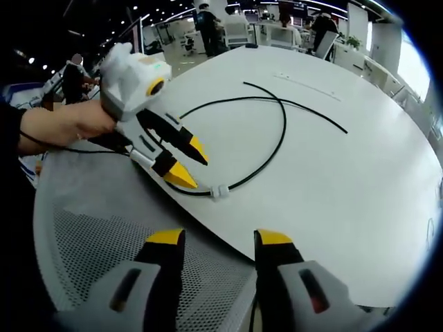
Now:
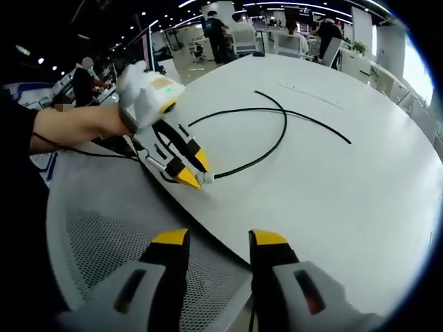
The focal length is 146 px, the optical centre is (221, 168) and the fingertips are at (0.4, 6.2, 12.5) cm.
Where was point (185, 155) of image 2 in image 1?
[176, 146]
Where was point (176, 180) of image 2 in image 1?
[168, 176]
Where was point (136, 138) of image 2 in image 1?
[119, 127]
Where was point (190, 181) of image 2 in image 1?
[185, 178]
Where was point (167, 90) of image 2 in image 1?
[156, 66]
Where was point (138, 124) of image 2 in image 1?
[123, 105]
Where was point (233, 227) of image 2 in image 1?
[234, 224]
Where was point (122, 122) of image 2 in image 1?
[105, 110]
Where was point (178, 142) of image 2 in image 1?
[168, 132]
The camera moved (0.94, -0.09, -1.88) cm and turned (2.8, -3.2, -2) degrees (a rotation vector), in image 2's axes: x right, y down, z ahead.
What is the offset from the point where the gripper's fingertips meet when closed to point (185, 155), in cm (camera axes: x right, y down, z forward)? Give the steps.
Match in image 1: (176, 146)
Lens distortion: small
Without the rotation = (176, 146) rotated by (-2.8, 3.2, 2) degrees = (186, 152)
Parallax in y = 152 - 155 = -3 px, too small to triangulate
Depth ≈ 23.8 cm
Right of the camera ≈ -6.1 cm
Down from the camera ≈ -2.2 cm
From the fingertips = (right, down, depth) - fingertips = (-6.1, -2.2, 23.8) - (0.4, 6.2, 12.5) = (-6.5, -8.4, 11.3) cm
Would the fingertips close on that exact spot? no
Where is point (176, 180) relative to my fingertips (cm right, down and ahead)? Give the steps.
Match in image 1: (168, 176)
Lens distortion: small
Without the rotation = (168, 176) rotated by (-2.8, 3.2, 2) degrees = (177, 181)
Parallax in x = 177 - 176 = 1 px, too small to triangulate
Depth ≈ 21.8 cm
Right of the camera ≈ -6.9 cm
Down from the camera ≈ 1.8 cm
From the fingertips = (right, down, depth) - fingertips = (-6.9, 1.8, 21.8) - (0.4, 6.2, 12.5) = (-7.3, -4.4, 9.3) cm
Would the fingertips close on that exact spot? no
